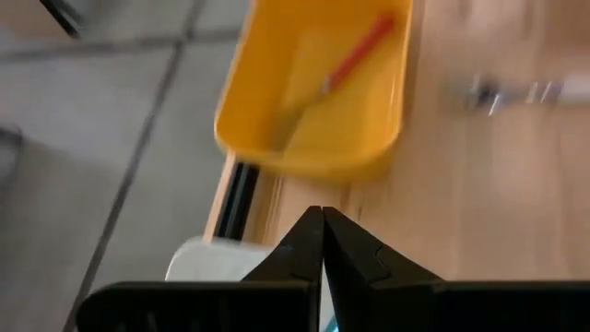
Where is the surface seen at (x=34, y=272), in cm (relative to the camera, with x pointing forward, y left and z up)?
(164.4, 145.9, -57.9)

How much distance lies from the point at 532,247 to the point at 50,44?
3.591m

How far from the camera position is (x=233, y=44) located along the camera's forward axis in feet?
5.766

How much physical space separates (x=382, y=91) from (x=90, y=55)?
281.1 centimetres

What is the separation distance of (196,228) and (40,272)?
40.55 inches

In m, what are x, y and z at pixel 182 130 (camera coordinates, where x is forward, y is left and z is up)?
(1.645, 0.628, 0.209)

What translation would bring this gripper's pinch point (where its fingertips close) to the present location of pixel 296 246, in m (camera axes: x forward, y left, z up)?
(-0.037, 0.010, 0.000)

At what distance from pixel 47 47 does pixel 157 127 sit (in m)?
1.950

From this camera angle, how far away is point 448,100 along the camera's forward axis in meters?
0.263

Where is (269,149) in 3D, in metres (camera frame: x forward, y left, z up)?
(0.291, 0.026, 0.018)

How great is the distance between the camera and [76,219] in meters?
1.683

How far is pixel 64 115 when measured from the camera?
84.77 inches

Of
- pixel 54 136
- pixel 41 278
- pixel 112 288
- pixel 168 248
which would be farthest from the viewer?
pixel 54 136

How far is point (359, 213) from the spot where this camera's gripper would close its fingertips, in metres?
0.153

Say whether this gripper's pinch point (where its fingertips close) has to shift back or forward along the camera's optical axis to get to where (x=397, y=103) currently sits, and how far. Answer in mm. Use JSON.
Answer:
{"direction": "forward", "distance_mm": 111}

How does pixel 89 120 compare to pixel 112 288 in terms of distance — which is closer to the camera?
pixel 112 288

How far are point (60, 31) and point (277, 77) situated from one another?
3.090 metres

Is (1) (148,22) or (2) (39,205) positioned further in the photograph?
(1) (148,22)

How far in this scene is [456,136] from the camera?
24.9cm

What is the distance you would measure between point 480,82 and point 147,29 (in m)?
2.500

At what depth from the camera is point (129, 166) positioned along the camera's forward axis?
169.3 cm

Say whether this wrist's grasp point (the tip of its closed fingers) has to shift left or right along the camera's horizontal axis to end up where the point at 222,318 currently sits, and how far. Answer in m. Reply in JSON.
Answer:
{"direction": "left", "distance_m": 0.019}

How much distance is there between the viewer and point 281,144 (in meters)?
0.294

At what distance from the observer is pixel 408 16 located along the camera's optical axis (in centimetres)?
24.6

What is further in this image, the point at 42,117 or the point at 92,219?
the point at 42,117

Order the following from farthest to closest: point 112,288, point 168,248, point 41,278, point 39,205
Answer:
point 39,205 > point 41,278 > point 168,248 > point 112,288

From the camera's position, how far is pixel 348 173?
23.0 cm
